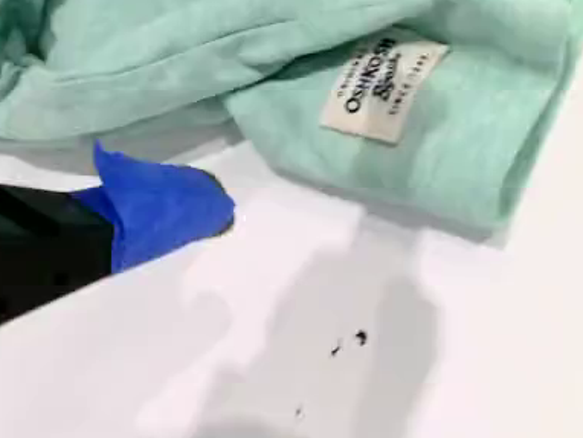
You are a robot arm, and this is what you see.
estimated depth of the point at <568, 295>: 5.0 inches
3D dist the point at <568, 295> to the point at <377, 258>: 1.6 inches
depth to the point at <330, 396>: 5.6 inches
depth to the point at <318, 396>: 5.6 inches
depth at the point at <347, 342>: 5.6 inches
